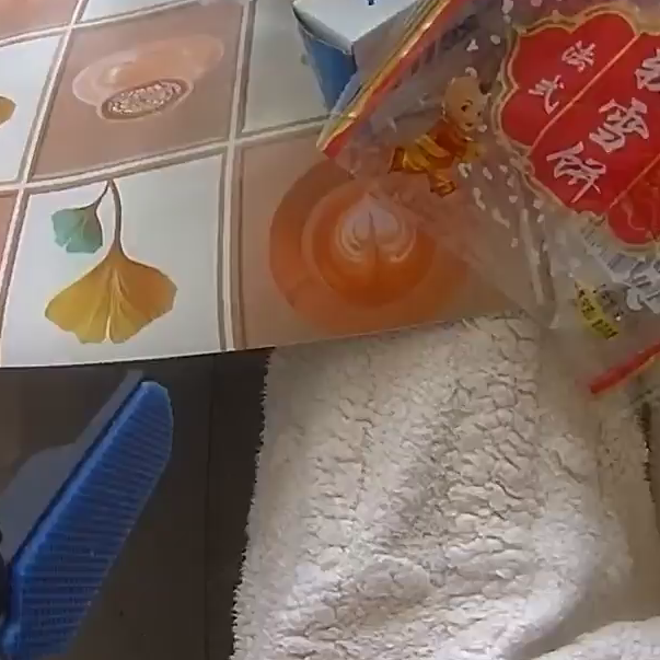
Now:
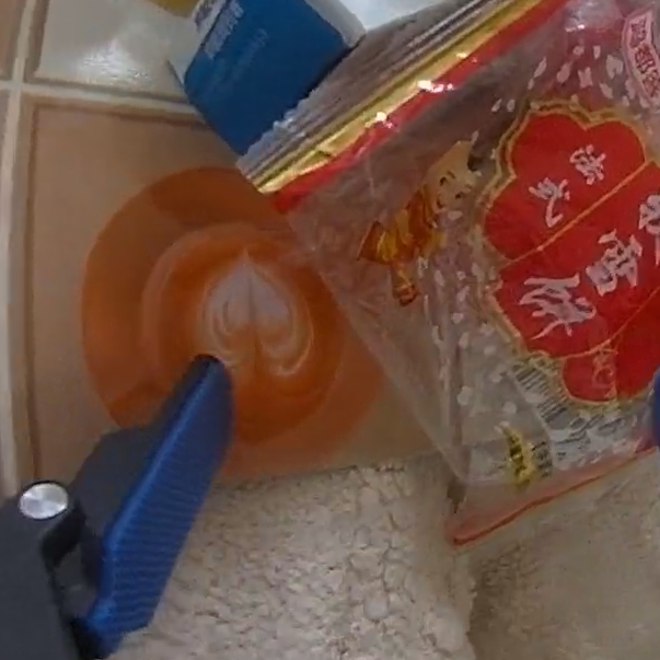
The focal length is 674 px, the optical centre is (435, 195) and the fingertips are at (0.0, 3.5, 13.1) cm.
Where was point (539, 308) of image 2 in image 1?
[570, 176]
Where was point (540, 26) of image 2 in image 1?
out of view
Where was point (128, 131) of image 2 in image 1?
[297, 145]
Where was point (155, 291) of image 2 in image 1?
[310, 230]
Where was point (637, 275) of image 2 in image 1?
[647, 128]
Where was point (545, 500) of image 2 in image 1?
out of view
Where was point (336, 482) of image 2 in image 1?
[454, 329]
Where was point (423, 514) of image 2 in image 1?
[544, 352]
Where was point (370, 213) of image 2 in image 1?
[389, 142]
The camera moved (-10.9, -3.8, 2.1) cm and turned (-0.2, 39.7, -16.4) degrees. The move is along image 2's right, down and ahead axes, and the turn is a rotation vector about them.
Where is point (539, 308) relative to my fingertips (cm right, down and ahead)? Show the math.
Same point in image 1: (570, 176)
Lens distortion: small
With the camera's turn undone = (570, 176) rotated by (0.2, -39.7, 16.4) degrees = (79, 140)
Disparity in x = 79 - 539 = -460 px
Pixels from centre = 79 - 435 = -356 px
Depth = (focal length * move right - pixels from centre * move ahead) / disparity = (674 * (-10.9) - (-356) * 2.1) / (-460) = (-7346.6 - (-747.6)) / (-460) = -6599 / (-460) = 14.3 cm
Right of the camera = (x - centre x) * depth / focal length = (539 - 435) * 14.3 / 674 = 2.2 cm
Down from the camera = (y - centre y) * depth / focal length = (308 - 195) * 14.3 / 674 = 2.4 cm
From the fingertips = (right, down, depth) - fingertips = (2.2, 2.4, 14.3) - (0.0, 3.5, 13.1) = (2.2, -1.1, 1.2) cm
Between the fingers? maybe
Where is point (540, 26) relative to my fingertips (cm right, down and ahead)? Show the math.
Same point in image 1: out of view, so can't triangulate
Estimated depth: about 13.2 cm
Right of the camera = (x - centre x) * depth / focal length = (540 - 435) * 13.2 / 674 = 2.1 cm
Down from the camera = (y - centre y) * depth / focal length = (26 - 195) * 13.2 / 674 = -3.3 cm
From the fingertips = (right, down, depth) - fingertips = (2.1, -3.3, 13.2) - (0.0, 3.5, 13.1) = (2.1, -6.8, 0.1) cm
Between the fingers? no
